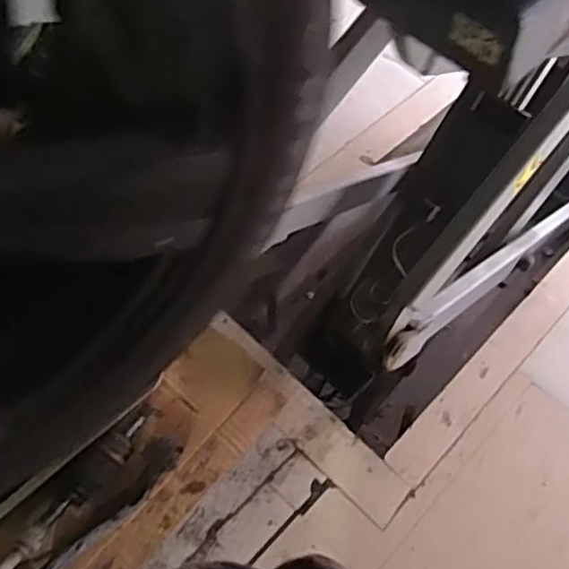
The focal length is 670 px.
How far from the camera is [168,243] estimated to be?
0.44 meters

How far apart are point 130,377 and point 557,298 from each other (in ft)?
4.31

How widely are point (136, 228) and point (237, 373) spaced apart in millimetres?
1141

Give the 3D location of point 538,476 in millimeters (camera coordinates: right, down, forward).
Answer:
(545, 411, 1382)

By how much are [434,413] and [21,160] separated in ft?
4.11

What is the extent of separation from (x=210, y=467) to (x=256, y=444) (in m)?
0.10

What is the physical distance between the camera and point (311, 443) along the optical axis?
1462 mm

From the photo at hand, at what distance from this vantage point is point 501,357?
152.8cm

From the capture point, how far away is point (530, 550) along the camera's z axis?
1.32 m

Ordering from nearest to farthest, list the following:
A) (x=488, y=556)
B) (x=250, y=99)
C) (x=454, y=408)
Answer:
(x=250, y=99) → (x=488, y=556) → (x=454, y=408)

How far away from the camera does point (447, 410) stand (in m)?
1.47

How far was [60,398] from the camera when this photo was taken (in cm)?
50.0

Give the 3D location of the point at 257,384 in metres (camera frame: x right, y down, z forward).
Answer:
(-0.052, 0.222, 1.524)

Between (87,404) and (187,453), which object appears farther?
(187,453)

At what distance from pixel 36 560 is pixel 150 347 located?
101.7 centimetres

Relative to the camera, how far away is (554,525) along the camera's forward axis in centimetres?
133.3

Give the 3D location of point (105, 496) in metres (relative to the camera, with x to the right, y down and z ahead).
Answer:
(-0.342, 0.417, 1.412)

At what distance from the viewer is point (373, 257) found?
163.4cm

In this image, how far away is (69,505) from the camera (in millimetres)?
1390

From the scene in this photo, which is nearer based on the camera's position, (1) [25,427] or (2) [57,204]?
(2) [57,204]

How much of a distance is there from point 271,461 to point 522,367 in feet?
2.00

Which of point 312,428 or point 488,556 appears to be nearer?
point 488,556

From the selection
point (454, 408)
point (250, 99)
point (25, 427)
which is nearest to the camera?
point (250, 99)
